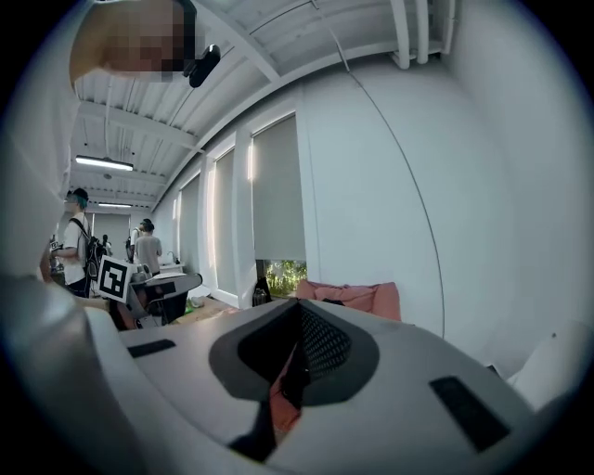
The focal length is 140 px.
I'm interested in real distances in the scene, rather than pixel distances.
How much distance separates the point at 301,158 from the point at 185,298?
1125 millimetres

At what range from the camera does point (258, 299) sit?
1409 millimetres

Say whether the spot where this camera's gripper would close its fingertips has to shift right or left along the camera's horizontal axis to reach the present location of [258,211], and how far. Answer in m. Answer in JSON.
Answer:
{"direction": "left", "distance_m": 0.449}

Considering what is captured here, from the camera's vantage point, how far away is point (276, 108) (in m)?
1.217

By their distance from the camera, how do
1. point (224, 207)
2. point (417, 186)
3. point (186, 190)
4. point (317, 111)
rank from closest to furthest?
point (417, 186) < point (317, 111) < point (224, 207) < point (186, 190)

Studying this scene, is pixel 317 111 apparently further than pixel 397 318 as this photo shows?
Yes

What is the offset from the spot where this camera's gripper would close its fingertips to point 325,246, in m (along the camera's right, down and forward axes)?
(0.185, 0.033, 0.847)

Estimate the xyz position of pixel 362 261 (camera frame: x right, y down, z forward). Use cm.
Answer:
(39.5, 17.1, 82.7)

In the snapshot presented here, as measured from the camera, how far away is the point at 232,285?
178.0 centimetres

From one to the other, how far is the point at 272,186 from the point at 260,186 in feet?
0.599

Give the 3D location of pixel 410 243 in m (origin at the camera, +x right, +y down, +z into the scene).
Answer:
(0.640, 0.056, 0.683)

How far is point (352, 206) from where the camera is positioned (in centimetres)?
86.1

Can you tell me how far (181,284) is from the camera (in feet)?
0.641

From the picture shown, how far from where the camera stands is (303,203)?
102.0cm

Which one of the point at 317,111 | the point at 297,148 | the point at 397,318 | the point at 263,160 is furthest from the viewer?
the point at 263,160

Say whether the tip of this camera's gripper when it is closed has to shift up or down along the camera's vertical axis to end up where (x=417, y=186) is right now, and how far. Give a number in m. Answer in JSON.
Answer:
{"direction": "up", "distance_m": 0.334}

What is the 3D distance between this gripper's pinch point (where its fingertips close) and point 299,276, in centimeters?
135.8

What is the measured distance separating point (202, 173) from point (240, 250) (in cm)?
167.2

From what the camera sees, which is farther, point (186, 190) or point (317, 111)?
point (186, 190)

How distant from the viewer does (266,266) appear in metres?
1.635

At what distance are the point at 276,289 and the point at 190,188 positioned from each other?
9.521ft

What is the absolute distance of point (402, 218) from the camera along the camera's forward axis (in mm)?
708

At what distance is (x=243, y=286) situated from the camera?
4.641 ft

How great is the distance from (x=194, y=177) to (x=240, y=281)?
2636mm

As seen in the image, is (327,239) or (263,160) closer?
(327,239)

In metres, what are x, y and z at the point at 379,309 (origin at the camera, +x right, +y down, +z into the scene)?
(0.438, 0.416, 0.656)

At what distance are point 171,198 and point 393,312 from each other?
500.6cm
